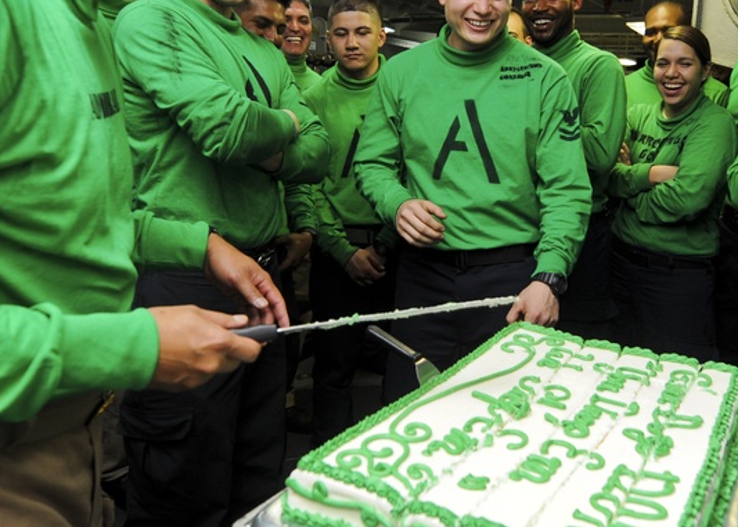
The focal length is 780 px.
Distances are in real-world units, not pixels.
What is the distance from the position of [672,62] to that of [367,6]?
1635mm

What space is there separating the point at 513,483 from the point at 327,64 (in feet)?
21.6

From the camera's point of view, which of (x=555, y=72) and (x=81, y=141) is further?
(x=555, y=72)

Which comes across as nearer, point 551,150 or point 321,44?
point 551,150

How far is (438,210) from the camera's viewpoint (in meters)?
2.78

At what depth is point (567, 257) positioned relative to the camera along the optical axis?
264cm

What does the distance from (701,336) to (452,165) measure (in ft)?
5.84

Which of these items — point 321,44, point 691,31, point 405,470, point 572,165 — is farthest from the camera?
point 321,44

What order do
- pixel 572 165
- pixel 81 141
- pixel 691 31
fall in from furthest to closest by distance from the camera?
pixel 691 31
pixel 572 165
pixel 81 141

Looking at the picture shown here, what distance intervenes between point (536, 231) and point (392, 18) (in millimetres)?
12319

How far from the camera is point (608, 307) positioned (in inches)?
157

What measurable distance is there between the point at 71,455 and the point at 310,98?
3065 millimetres

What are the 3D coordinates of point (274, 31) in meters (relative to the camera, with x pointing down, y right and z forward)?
(-1.17, -0.47, 3.85)

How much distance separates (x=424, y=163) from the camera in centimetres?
291

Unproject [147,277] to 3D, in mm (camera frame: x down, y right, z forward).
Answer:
(34, -670, 2475)

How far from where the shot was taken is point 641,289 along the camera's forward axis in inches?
152

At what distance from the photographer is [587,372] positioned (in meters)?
2.02

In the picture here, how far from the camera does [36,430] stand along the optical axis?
130 centimetres

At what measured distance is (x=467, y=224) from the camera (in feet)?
9.20

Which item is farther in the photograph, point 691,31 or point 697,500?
point 691,31

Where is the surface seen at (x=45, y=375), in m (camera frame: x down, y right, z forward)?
(0.14, -0.41, 1.06)

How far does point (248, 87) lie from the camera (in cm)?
266

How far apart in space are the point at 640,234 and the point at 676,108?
71cm
